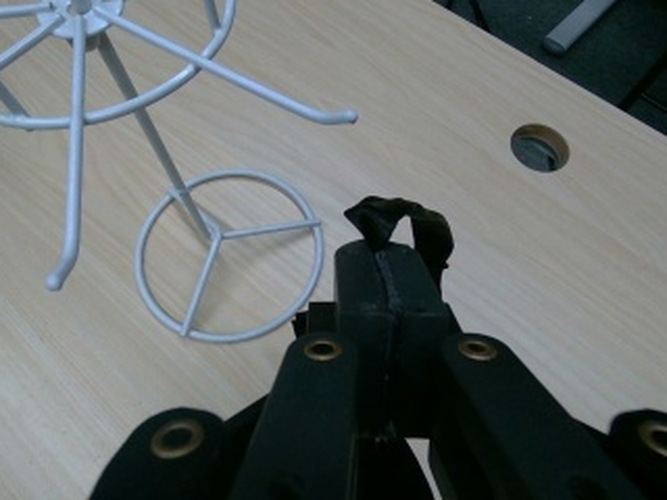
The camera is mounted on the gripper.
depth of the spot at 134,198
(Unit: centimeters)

Approximately 35.1 cm.

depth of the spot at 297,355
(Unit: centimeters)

Approximately 7.3 cm.

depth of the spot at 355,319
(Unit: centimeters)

Approximately 8.2 cm.

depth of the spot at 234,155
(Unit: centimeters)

Approximately 36.9 cm.

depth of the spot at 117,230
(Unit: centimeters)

Approximately 34.1 cm.

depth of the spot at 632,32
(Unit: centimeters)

Approximately 130.7 cm.

